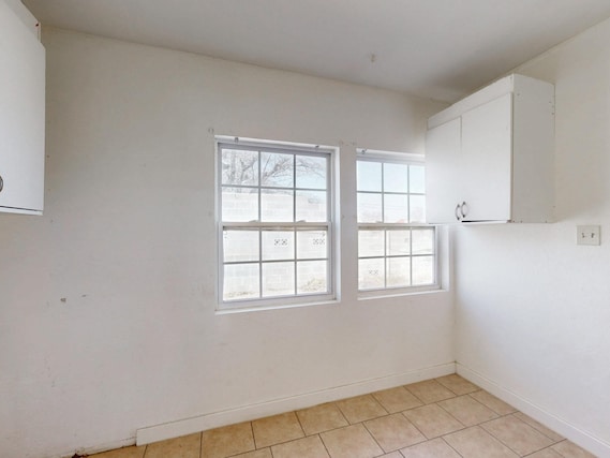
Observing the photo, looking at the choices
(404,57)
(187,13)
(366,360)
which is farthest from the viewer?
(366,360)

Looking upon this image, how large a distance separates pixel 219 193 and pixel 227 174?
0.52 ft

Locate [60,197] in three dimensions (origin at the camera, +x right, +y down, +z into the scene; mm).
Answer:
(-1433, -183, 1795)

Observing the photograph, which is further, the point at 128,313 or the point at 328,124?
the point at 328,124

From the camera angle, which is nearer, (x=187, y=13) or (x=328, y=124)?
(x=187, y=13)

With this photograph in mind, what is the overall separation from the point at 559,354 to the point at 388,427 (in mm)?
1225

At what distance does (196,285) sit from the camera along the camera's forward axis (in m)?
2.00

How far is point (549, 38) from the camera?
1798 mm

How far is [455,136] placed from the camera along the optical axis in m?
2.21

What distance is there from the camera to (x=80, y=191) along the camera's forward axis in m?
1.82

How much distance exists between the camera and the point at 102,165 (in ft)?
6.09

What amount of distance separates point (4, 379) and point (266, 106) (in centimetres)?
226

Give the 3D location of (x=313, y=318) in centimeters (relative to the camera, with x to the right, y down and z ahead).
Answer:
(7, 68, 225)

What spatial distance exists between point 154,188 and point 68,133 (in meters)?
0.55

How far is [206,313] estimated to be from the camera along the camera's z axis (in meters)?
2.02

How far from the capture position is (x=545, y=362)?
6.39ft

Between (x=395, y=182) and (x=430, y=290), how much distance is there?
1050mm

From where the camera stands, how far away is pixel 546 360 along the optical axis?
6.37ft

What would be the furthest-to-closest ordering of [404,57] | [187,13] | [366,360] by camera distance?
[366,360], [404,57], [187,13]

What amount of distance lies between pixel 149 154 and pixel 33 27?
743 mm

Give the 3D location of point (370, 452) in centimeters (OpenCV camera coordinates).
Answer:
(40, 135, 177)

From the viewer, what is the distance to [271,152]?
2.28 m
